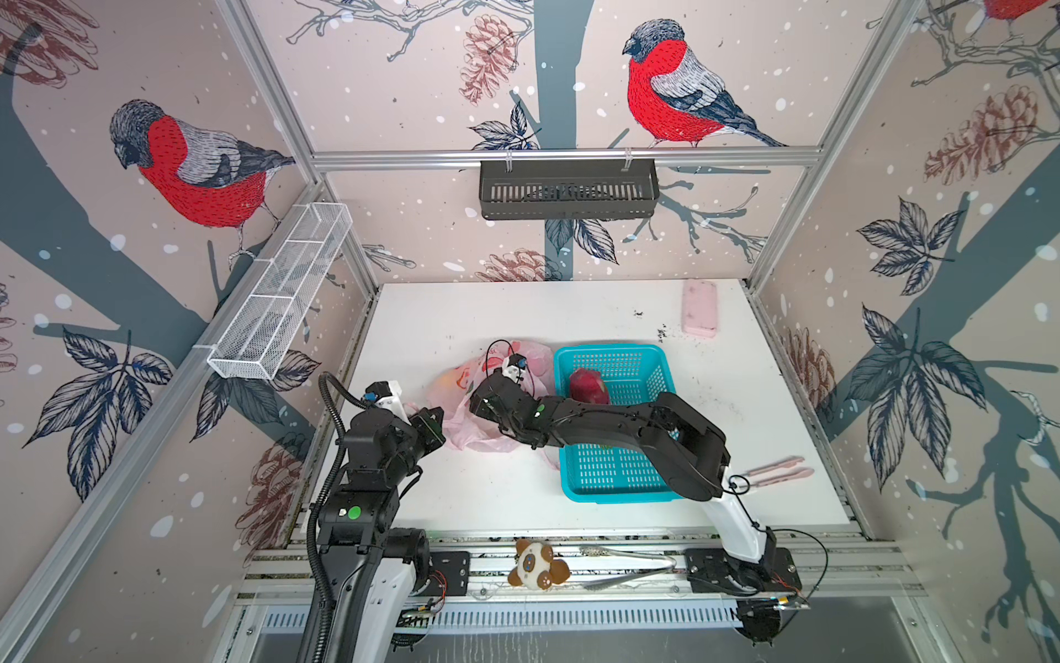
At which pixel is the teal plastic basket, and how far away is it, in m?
(593, 472), 0.871 m
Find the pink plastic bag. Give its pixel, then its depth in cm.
(449, 392), 93.2 cm
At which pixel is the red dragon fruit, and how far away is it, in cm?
(586, 385), 91.8 cm
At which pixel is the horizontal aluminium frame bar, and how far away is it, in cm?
(319, 158), 96.3 cm
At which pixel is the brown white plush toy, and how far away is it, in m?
(537, 566), 0.731 m
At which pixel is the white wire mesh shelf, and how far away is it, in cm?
(260, 331), 73.3 cm
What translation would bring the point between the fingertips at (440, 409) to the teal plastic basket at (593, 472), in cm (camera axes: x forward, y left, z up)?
11.2, -30.4, -16.1
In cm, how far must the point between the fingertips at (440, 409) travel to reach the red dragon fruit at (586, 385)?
33.4
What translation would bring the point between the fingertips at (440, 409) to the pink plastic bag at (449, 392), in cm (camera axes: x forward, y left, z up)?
17.3, 2.4, 0.1
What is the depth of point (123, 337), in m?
0.557
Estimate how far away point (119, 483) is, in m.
0.501
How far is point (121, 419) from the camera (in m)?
0.547
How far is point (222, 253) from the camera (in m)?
0.729
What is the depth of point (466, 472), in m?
0.874
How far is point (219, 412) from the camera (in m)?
0.709
